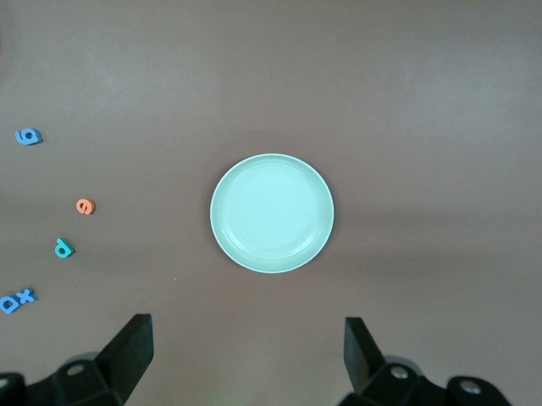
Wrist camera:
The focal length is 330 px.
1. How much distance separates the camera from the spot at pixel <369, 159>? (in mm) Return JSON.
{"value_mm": 533}
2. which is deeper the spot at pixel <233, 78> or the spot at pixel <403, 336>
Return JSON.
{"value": "spot at pixel <403, 336>"}
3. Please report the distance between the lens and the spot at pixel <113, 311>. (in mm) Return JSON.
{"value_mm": 587}
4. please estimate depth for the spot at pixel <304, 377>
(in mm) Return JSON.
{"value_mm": 614}
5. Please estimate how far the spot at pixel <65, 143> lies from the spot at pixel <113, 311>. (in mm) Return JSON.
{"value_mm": 303}
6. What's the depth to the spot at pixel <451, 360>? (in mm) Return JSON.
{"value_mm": 606}
